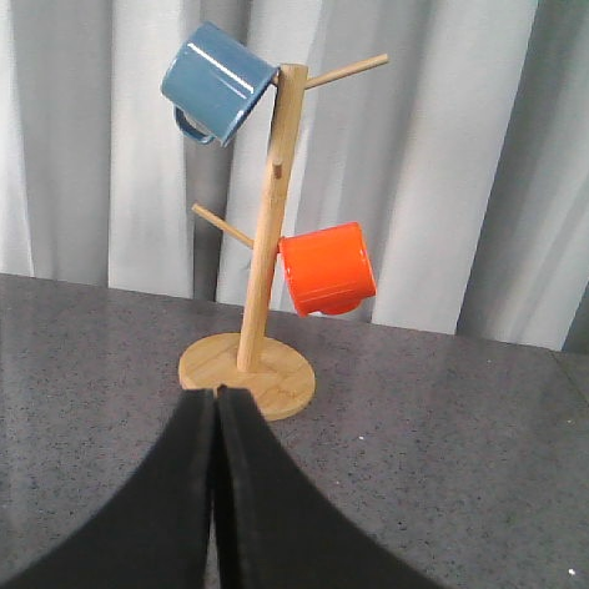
Prompt: how wide the orange mug at (326, 262) is in cm?
Response: 6.7 cm

Prompt: How much jaw opening does the cup at (215, 81) require in cm?
Response: 6.8 cm

Prompt: Report the point-to-point distance between the wooden mug tree at (246, 358) and the orange mug at (326, 262). Use cm.
Response: 12.9 cm

